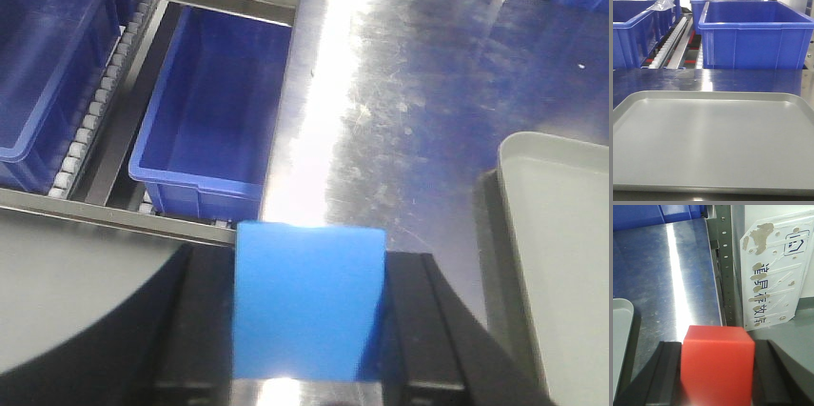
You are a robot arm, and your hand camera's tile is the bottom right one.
camera range to point 672,290: 0.373 m
farther object (point 679,256 | the red block near 717,358): point 679,256
more distant of the perforated metal post near 726,260 / point 769,324: point 769,324
camera-nearest of point 797,287 and point 680,313: point 680,313
camera proximity point 766,234 vs point 764,367: point 764,367
the red block near 717,358 / the perforated metal post near 726,260 distance: 0.728 m
